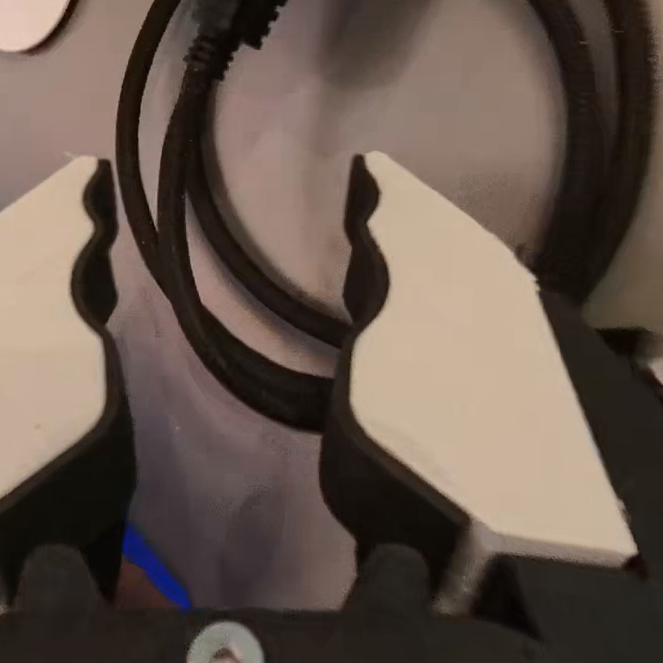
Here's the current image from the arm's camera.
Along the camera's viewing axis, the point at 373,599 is 6.2 centimetres out.
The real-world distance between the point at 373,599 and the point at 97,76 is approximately 19.6 centimetres.
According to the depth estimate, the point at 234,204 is 19.2 centimetres from the camera.
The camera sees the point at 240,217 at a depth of 19.2 centimetres.
